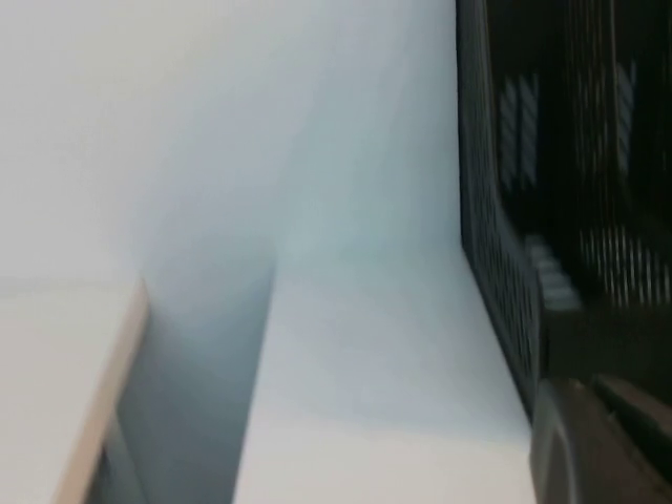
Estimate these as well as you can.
Is it point column 566, row 428 or point column 638, row 288 that's farther from the camera? -> Point column 638, row 288, it's more distant.
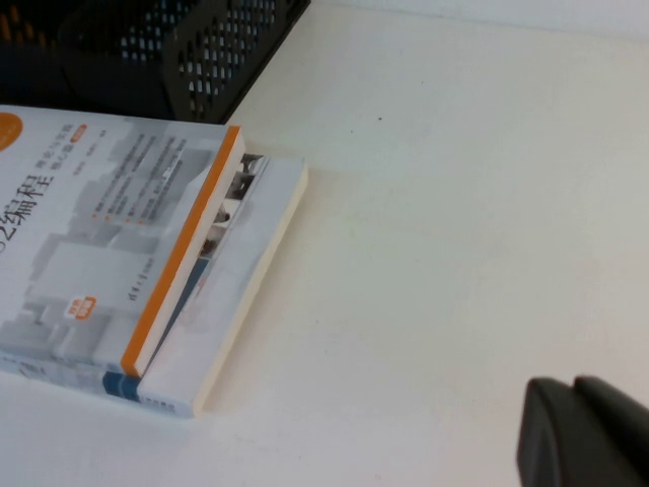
Is it point column 626, row 200 or point column 290, row 105 that's farther from the camera? -> Point column 290, row 105, it's more distant.
